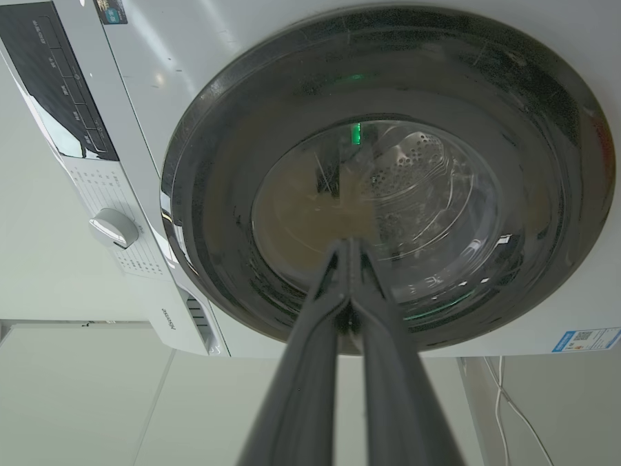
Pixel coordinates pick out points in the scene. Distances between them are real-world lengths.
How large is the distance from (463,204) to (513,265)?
10.3 centimetres

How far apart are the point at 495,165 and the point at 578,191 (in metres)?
0.091

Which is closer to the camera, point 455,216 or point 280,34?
point 280,34

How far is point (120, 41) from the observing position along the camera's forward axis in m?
0.325

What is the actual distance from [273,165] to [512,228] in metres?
0.289

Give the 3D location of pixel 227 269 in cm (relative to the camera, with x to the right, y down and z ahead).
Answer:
(-10.4, 4.5, 43.8)

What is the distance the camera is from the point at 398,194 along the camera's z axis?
43.3cm

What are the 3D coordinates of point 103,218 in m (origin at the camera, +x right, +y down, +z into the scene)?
(-0.263, -0.019, 0.453)

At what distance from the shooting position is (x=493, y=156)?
32.9cm

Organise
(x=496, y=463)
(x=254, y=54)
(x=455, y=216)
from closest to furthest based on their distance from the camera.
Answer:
(x=254, y=54) < (x=455, y=216) < (x=496, y=463)

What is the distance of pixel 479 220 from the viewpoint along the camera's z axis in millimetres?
412

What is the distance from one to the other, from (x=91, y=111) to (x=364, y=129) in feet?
0.949

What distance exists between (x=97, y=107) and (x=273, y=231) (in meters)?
0.230

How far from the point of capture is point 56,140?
0.404 meters

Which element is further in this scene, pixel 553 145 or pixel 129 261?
pixel 129 261

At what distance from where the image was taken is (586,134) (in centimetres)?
28.3

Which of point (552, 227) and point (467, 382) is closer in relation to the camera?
point (552, 227)

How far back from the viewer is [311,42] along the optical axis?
0.856 ft

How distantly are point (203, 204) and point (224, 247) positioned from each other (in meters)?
0.066

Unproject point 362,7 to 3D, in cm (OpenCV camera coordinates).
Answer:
(4.2, -18.3, 26.8)

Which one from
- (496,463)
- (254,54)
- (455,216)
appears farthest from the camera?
(496,463)

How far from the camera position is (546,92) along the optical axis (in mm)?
267

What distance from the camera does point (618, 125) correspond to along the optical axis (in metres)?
0.324
